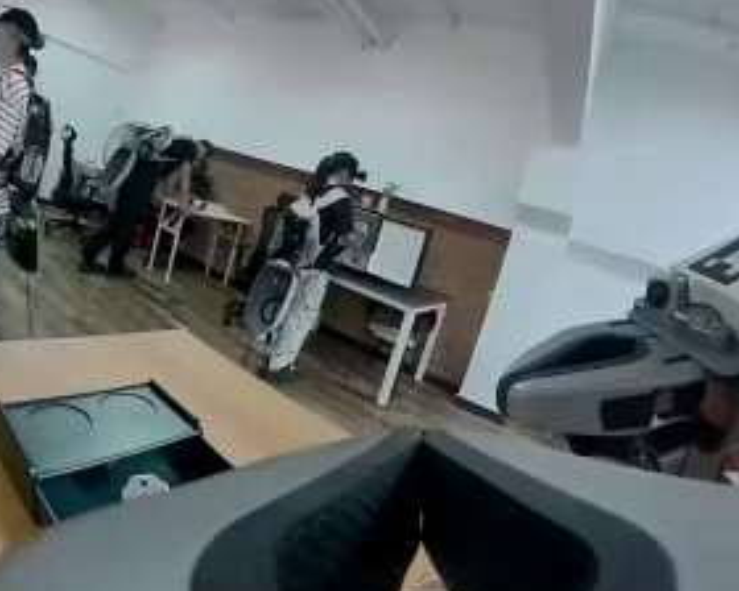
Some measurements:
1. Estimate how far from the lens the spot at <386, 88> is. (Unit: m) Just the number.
3.275
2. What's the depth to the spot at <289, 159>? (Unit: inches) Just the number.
147.5
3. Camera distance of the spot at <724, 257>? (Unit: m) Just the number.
0.190
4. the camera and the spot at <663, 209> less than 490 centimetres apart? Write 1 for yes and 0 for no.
1
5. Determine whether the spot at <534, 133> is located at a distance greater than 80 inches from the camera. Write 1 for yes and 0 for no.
1
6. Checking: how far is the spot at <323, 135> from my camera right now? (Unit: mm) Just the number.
3569
